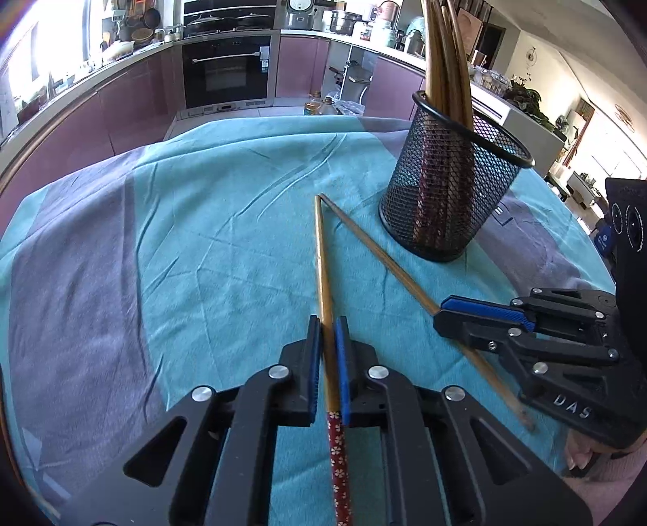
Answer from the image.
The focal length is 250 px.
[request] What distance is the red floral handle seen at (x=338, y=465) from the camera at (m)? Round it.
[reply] 0.08
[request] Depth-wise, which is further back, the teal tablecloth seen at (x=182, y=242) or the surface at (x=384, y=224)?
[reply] surface at (x=384, y=224)
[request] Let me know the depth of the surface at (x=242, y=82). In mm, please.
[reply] 1679
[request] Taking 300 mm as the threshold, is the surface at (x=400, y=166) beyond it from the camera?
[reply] No.
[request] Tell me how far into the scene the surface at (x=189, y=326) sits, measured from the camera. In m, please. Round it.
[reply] 0.12
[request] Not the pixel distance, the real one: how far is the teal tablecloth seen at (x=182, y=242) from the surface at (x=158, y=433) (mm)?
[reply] 126
